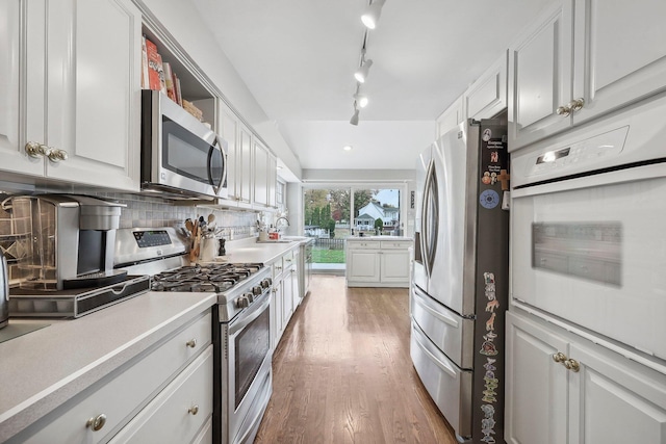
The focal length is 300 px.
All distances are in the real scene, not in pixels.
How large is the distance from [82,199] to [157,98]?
0.51m

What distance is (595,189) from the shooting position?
1002 millimetres

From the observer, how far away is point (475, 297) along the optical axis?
157 cm

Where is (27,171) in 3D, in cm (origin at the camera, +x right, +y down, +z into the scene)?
(-80, -13, 78)

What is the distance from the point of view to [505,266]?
157 cm

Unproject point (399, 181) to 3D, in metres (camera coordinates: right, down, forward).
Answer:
(1.43, -0.88, 6.47)

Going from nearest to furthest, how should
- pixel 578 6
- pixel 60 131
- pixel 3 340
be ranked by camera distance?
pixel 3 340 → pixel 60 131 → pixel 578 6

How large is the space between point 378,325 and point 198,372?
2.52m

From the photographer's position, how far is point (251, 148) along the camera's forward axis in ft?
9.06

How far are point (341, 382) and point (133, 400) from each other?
1.70 metres

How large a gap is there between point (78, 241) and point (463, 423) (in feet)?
6.31

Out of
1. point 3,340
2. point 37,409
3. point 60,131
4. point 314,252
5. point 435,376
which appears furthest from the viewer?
point 314,252

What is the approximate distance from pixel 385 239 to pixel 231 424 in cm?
427

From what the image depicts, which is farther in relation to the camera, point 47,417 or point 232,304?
point 232,304

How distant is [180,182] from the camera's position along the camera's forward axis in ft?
4.73

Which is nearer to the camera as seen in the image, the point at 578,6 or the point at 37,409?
the point at 37,409

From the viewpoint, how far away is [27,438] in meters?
0.51

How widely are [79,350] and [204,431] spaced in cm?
72

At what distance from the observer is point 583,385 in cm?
104

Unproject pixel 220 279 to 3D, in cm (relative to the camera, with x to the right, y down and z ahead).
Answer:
(-55, 28, 145)

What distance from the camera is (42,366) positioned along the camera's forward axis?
606mm

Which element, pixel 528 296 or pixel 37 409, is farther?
pixel 528 296

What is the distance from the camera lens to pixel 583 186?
103cm
